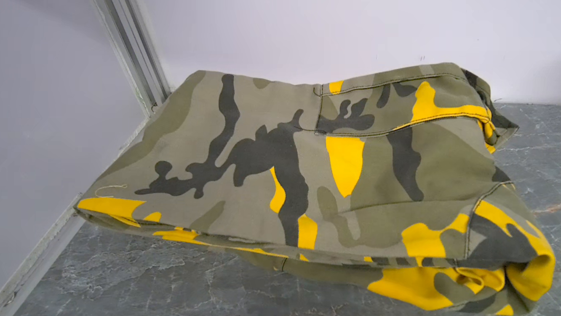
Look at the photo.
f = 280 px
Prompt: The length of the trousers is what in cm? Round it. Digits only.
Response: 33

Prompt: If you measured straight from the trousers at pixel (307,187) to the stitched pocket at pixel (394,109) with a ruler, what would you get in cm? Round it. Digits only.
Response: 12

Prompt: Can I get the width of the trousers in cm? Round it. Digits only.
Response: 21

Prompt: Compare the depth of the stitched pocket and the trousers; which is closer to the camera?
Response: trousers

